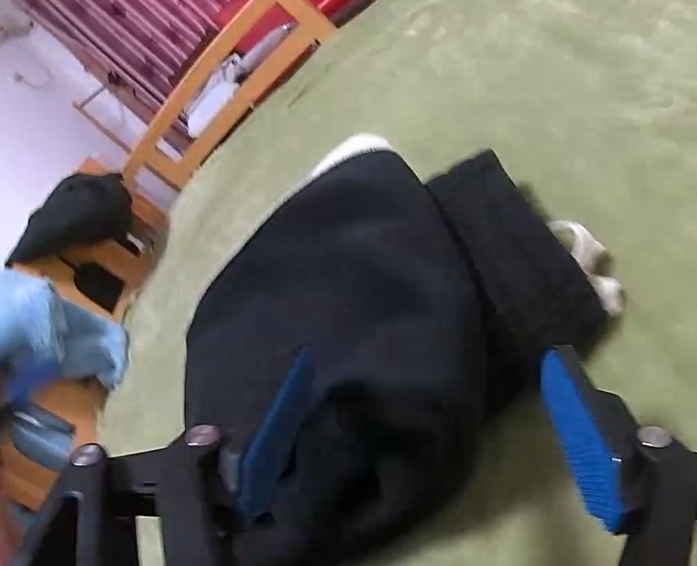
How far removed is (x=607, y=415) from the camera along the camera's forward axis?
0.075 m

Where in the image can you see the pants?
(351, 297)

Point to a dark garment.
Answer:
(76, 214)

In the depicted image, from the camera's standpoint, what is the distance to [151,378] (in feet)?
2.295

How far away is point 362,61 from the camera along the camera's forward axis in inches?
28.36

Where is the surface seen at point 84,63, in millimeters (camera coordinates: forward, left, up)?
(2101, 1782, 1309)

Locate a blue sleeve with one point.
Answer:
[34, 331]

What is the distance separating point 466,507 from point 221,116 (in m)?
1.229

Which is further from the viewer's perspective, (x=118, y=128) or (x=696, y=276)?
(x=118, y=128)

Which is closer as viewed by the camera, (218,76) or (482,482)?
(482,482)

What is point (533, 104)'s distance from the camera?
299 mm

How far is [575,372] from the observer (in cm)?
9.4

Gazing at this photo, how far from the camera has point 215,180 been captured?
3.645ft

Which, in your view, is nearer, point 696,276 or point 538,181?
point 696,276

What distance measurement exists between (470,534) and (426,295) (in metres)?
0.118

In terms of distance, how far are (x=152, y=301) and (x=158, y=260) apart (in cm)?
23.7

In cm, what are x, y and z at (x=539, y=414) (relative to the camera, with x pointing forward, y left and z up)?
(17.9, -8.6, -6.3)

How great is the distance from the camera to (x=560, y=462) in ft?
0.521

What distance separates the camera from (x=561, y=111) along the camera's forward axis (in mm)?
269

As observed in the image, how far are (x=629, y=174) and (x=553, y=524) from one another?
192mm
